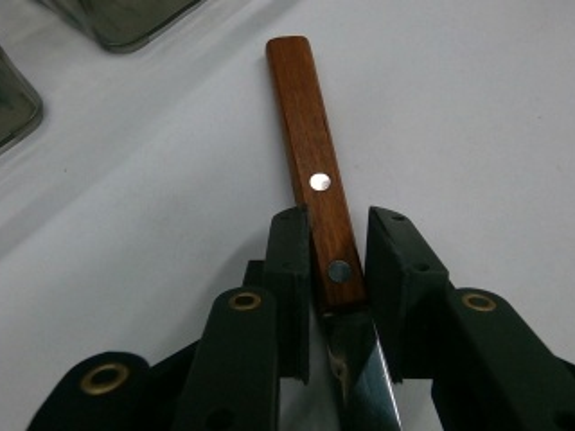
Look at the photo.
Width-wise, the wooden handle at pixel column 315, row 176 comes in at 1.2 centimeters.
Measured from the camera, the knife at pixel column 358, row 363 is 8.2 centimeters away.
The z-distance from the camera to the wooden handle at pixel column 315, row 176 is 9.9 centimeters.
